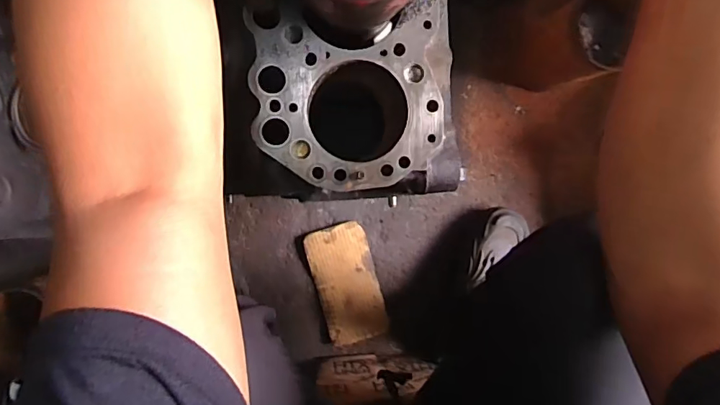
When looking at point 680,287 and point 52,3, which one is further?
point 680,287

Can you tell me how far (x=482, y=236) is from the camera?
743 mm

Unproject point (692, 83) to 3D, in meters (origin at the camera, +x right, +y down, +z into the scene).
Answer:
(0.175, -0.063, 0.255)

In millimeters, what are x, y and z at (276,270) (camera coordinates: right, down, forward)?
(-135, 110, 776)

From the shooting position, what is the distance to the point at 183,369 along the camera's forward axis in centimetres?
20.4

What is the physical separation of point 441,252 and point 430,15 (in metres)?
0.434

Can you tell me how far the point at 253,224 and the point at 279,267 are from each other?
81 millimetres

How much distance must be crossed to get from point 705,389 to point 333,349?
0.613 metres

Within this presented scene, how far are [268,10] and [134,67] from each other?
0.247 metres

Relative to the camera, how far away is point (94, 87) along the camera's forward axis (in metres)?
0.213

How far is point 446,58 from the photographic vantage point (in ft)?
1.579

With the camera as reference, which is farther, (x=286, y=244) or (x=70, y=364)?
(x=286, y=244)

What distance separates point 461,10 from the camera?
0.711 metres

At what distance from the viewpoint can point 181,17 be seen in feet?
0.725

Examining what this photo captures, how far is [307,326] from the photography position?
0.781 meters

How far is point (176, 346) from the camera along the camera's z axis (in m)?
0.204

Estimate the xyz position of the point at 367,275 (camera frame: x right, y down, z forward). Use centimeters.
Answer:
(1.2, 11.9, 77.8)

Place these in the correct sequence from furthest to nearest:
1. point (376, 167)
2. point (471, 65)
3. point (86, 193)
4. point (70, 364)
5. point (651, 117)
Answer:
1. point (471, 65)
2. point (376, 167)
3. point (651, 117)
4. point (86, 193)
5. point (70, 364)

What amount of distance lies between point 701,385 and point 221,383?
0.759ft

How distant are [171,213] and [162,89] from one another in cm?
5.8

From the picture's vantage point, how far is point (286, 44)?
0.445 m

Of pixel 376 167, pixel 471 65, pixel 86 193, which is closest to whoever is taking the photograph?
pixel 86 193

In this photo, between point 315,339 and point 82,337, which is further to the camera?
point 315,339
